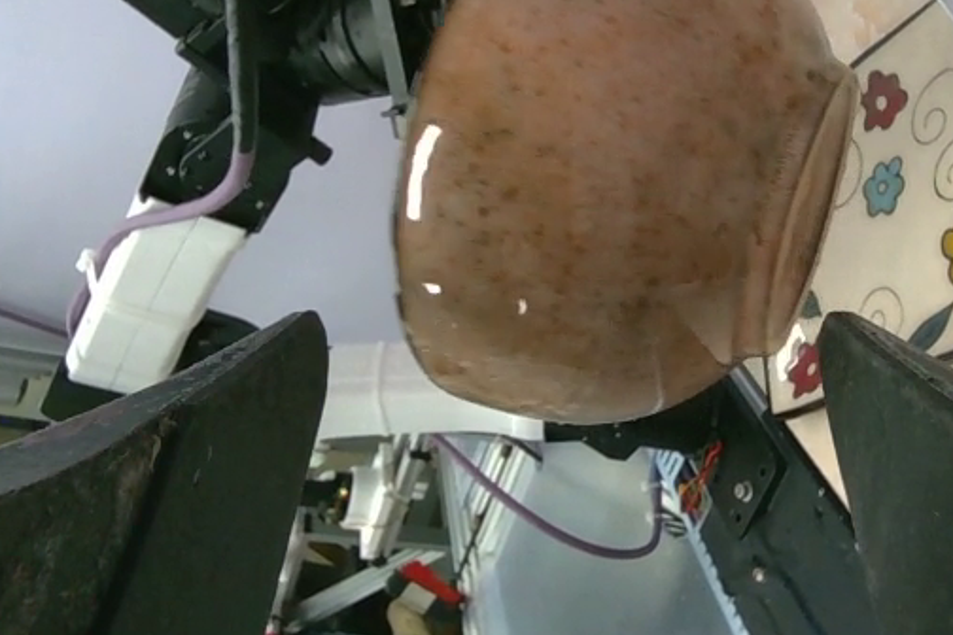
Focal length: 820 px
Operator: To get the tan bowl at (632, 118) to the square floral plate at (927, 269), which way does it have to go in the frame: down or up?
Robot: down
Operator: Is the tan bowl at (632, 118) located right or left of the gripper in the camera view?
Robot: right
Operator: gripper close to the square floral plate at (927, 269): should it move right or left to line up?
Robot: right
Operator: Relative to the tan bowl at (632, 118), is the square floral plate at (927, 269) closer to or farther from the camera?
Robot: farther
